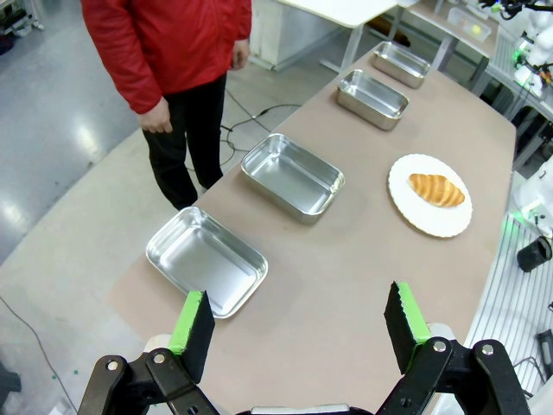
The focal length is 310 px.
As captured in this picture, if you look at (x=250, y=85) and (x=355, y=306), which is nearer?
(x=355, y=306)

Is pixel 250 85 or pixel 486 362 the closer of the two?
pixel 486 362

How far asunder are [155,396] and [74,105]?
2.518 metres

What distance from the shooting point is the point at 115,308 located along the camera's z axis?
0.480 metres

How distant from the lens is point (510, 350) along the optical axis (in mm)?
641

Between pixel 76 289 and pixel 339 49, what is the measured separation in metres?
2.719

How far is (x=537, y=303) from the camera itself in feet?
2.328

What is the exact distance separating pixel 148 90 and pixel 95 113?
5.278ft

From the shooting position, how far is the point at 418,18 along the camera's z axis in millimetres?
2843

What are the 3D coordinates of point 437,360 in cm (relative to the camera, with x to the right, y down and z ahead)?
(5.2, 4.8, 8.4)

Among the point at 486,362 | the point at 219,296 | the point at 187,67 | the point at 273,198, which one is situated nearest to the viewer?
the point at 486,362

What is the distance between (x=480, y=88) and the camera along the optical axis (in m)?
1.552

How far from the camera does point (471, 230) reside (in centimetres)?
63.9

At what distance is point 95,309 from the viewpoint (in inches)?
50.58

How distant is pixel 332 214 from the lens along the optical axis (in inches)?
24.43

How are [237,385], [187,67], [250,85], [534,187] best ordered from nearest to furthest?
1. [237,385]
2. [187,67]
3. [534,187]
4. [250,85]

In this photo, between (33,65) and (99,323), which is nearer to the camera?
(99,323)

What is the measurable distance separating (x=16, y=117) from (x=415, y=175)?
279.4cm

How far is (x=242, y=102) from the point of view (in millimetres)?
2037

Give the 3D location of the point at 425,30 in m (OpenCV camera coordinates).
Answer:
(1.717, -2.100, 2.916)

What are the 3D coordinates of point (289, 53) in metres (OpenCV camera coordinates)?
(0.091, -1.217, 2.191)

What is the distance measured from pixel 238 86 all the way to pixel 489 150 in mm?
1769

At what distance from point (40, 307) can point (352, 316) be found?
1557 millimetres
